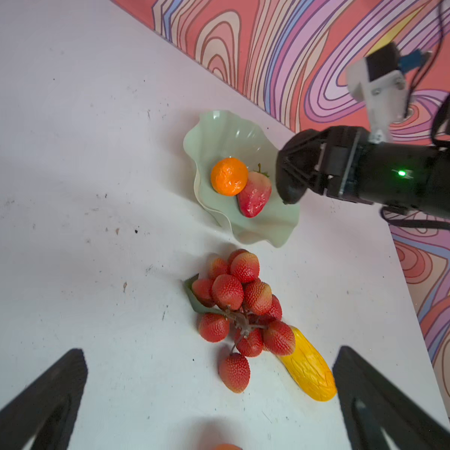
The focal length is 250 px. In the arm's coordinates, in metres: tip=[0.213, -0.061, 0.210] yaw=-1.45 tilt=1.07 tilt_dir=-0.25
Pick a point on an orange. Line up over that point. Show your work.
Orange: pixel (229, 176)
Where the gripper would land: (86, 367)
Gap right in the picture ≈ 0.153 m
Gap up in the picture ≈ 0.247 m
Picture right, in the arm's axes = (cos(yaw), sin(yaw)) = (cos(-1.45), sin(-1.45)) = (0.121, -0.993)
Picture up, in the arm's axes = (-sin(yaw), cos(yaw)) = (0.993, 0.121)
Move = gap right × picture right + gap up × picture up = 0.153 × (0.121, -0.993) + 0.247 × (0.993, 0.121) = (0.264, -0.122) m
Goal = tip + move = (0.213, -0.061) + (0.264, -0.122) = (0.477, -0.183) m
Distance to move = √(0.264² + (-0.122)²) = 0.291 m
Lined up before moving (within 0.02 m)? 0.291 ≥ 0.02, so no
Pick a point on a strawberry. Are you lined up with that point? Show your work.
Strawberry: pixel (253, 194)
Where the gripper would land: (86, 367)
Gap right in the picture ≈ 0.205 m
Gap up in the picture ≈ 0.233 m
Picture right, in the arm's axes = (cos(yaw), sin(yaw)) = (cos(-1.45), sin(-1.45)) = (0.121, -0.993)
Picture up, in the arm's axes = (-sin(yaw), cos(yaw)) = (0.993, 0.121)
Move = gap right × picture right + gap up × picture up = 0.205 × (0.121, -0.993) + 0.233 × (0.993, 0.121) = (0.256, -0.175) m
Goal = tip + move = (0.213, -0.061) + (0.256, -0.175) = (0.469, -0.236) m
Distance to move = √(0.256² + (-0.175)²) = 0.310 m
Lined up (within 0.02 m)? 0.310 ≥ 0.02, so no
